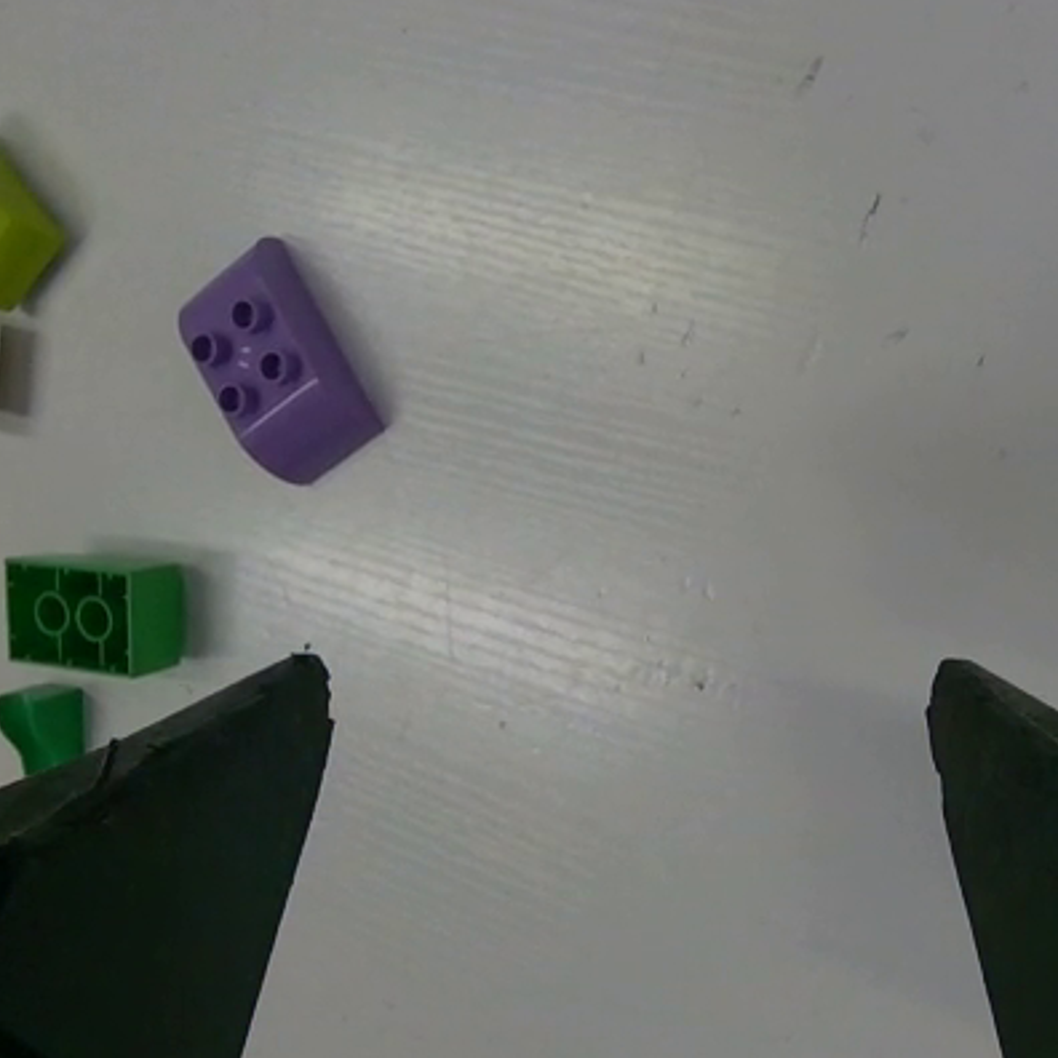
The green brick at pixel (81, 610) is the destination. Which way should the purple brick at pixel (276, 370) be pushed: left or right?
1. right
2. left
-> 2
Looking at the picture, is the purple brick at pixel (276, 370) down or up from the green brick at pixel (81, 610)? Just say which.
1. up
2. down
-> 1
Does the green brick at pixel (81, 610) come in narrower than 7 cm?
1. No
2. Yes
-> 2
Given a maximum jaw aperture of 2 cm, is the purple brick at pixel (276, 370) too wide to be grasped between the jaws?
1. Yes
2. No
-> 1
